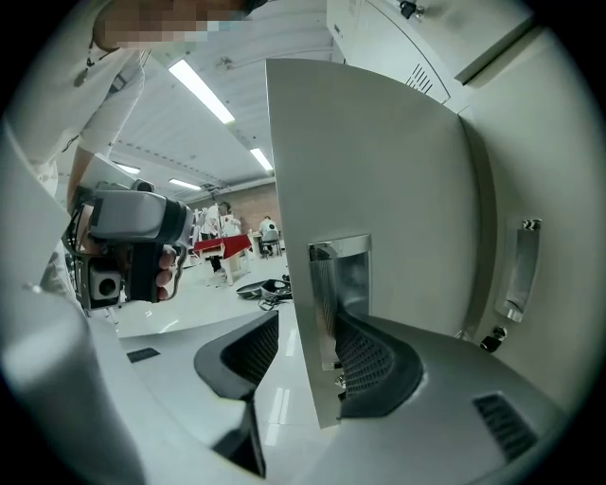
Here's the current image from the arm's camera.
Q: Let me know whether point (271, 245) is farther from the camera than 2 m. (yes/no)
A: Yes
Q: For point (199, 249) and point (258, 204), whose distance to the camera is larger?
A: Point (258, 204)
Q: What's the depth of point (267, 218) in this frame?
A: 4.18 m
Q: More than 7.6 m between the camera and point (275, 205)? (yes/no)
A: No
